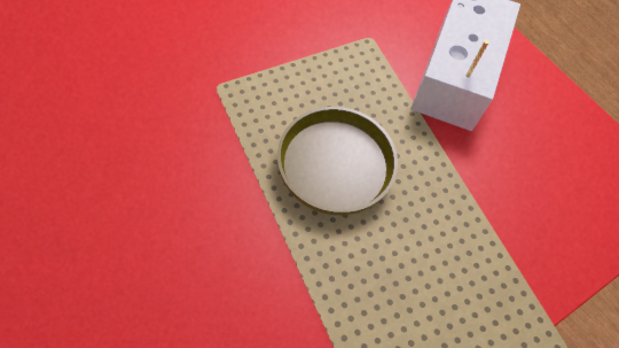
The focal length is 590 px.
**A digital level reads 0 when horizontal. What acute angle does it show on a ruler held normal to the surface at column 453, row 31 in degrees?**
90°

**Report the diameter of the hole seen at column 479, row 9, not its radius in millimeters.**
16 mm

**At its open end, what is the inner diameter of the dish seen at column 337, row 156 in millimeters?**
140 mm

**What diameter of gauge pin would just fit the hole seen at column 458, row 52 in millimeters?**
24 mm

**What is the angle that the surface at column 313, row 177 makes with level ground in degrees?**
0°

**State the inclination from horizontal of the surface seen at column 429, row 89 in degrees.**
90°

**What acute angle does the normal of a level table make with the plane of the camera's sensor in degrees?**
62°

